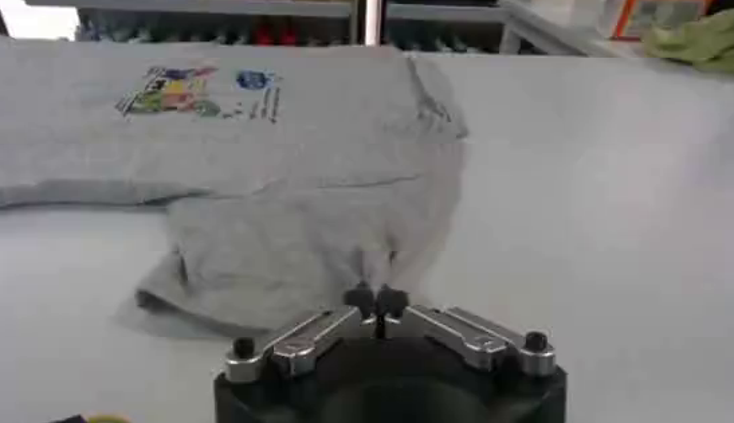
Estimate, in the real 3D scene, the distance from the shirt at 291,241 to the surface at 189,292.
=> 6.4 cm
How much farther off is the surface at 577,266 than the surface at 189,292?
=> 4.0 cm
Depth to the shirt at 291,241, please.
=> 26.1 cm
Is it the surface at 172,40 or the surface at 51,292 that's closer to the camera?
=> the surface at 51,292
